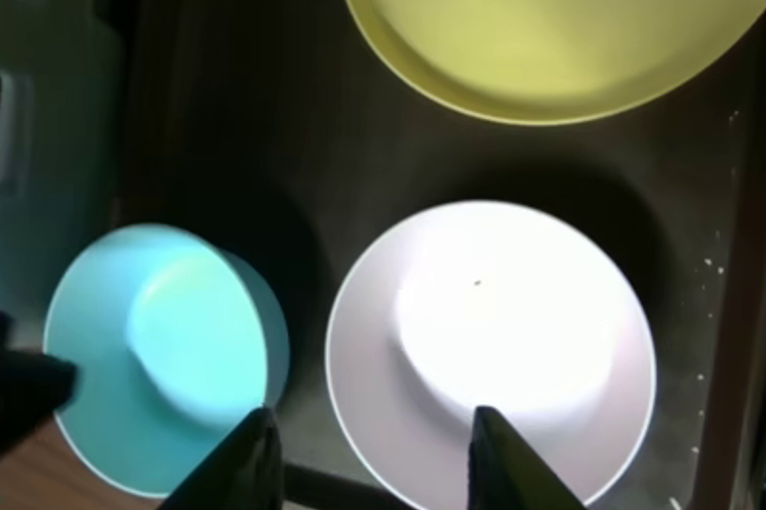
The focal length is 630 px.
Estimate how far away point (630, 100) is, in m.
0.24
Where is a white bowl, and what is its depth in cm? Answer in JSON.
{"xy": [490, 319], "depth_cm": 26.9}
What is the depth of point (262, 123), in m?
0.31
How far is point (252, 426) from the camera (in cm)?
8.5
